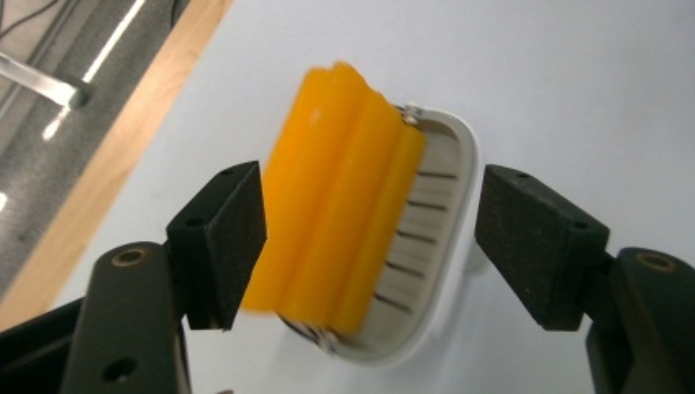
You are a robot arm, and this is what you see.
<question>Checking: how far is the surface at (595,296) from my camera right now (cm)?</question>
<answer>7.3 centimeters.</answer>
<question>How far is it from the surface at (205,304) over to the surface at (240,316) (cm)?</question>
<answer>15.7 centimeters.</answer>
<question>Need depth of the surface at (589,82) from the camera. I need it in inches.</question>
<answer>8.7 inches.</answer>
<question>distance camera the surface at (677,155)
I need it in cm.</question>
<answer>20.0 centimeters.</answer>
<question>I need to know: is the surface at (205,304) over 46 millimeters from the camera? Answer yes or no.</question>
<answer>Yes.</answer>
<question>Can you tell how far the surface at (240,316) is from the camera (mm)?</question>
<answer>223 millimeters.</answer>
